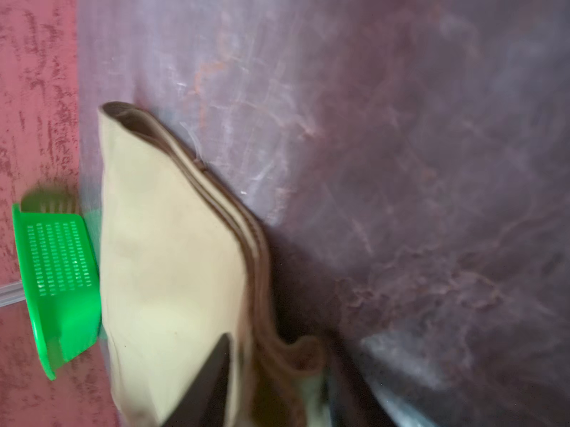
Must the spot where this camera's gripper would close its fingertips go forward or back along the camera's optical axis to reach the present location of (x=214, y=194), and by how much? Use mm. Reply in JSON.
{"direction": "forward", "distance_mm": 30}

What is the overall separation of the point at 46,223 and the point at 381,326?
59.0cm

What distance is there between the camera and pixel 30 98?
34.2 cm

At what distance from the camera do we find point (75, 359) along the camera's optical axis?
0.620 metres

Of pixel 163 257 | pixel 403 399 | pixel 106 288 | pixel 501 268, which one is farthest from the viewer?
pixel 106 288

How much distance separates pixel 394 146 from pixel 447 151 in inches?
0.52

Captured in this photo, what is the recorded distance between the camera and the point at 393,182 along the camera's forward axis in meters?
0.073

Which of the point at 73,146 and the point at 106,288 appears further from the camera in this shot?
the point at 73,146

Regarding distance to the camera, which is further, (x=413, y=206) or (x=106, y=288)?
(x=106, y=288)

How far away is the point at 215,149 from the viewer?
0.428 ft

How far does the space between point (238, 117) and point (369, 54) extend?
6.4 cm

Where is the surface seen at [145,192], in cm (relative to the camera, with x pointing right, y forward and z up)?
(-9.6, 16.1, 1.4)

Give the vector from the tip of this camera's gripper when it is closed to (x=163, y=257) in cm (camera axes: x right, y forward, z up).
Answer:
(-7.4, 5.9, 2.1)

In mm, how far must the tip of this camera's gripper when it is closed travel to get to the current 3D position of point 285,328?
21

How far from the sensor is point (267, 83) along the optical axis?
9.9cm

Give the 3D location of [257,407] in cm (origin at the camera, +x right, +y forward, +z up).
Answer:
(-1.0, 8.7, -6.5)

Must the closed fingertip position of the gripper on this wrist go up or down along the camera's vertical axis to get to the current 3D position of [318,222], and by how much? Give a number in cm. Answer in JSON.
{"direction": "up", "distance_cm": 4.5}

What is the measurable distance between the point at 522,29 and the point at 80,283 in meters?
0.575

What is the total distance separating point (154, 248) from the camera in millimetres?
162

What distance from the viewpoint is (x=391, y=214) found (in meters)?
0.075

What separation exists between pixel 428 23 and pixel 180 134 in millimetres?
139

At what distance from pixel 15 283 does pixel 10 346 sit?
0.144m

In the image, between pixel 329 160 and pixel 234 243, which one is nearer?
pixel 329 160

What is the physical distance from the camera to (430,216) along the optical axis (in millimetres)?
68

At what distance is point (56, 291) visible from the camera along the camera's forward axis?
387 mm

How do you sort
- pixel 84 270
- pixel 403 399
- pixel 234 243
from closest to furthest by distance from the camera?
pixel 403 399 → pixel 234 243 → pixel 84 270

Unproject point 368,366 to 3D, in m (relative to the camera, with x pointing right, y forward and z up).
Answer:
(0.030, 0.089, -0.051)
